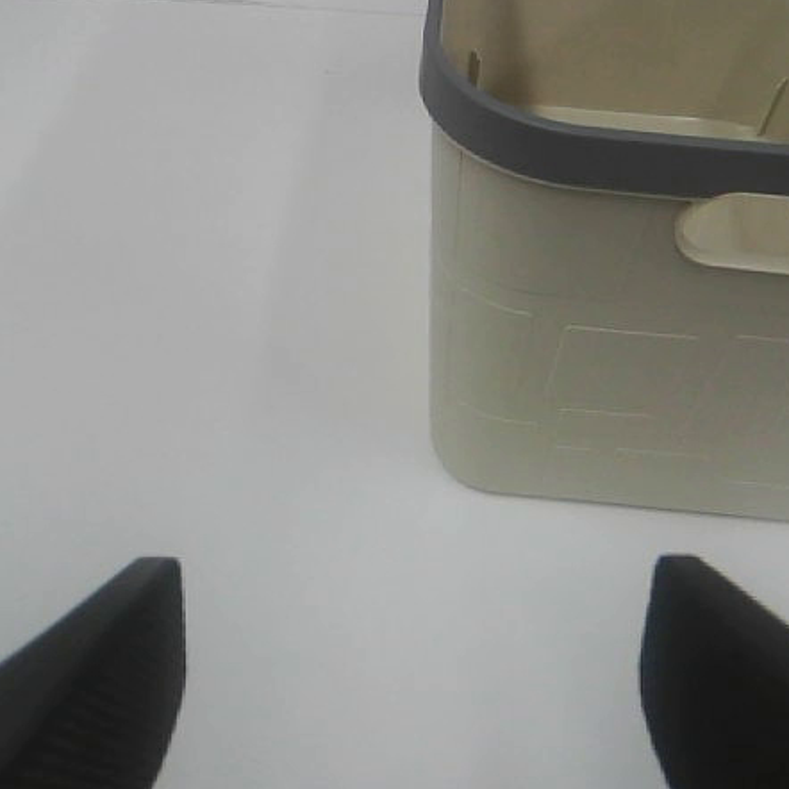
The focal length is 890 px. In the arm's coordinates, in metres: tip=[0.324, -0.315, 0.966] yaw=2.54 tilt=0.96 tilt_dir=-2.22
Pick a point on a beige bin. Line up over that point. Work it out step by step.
Beige bin: pixel (700, 386)
Going straight down, the gripper lands: below the picture
Error right in the picture ≈ 0.118 m
Error up in the picture ≈ 0.141 m
Picture right, in the arm's axes = (cos(yaw), sin(yaw)) = (cos(2.54), sin(2.54)) = (-0.824, 0.566)
Picture up, in the arm's axes = (-sin(yaw), cos(yaw)) = (-0.566, -0.824)
Move = error right × picture right + error up × picture up = 0.118 × (-0.824, 0.566) + 0.141 × (-0.566, -0.824) = (-0.177, -0.049) m
Target = tip + move = (0.324, -0.315) + (-0.177, -0.049) = (0.147, -0.364) m
Length of the move = √((-0.177)² + (-0.049)²) = 0.184 m
Lined up to begin with (within 0.02 m)? 0.184 ≥ 0.02, so no
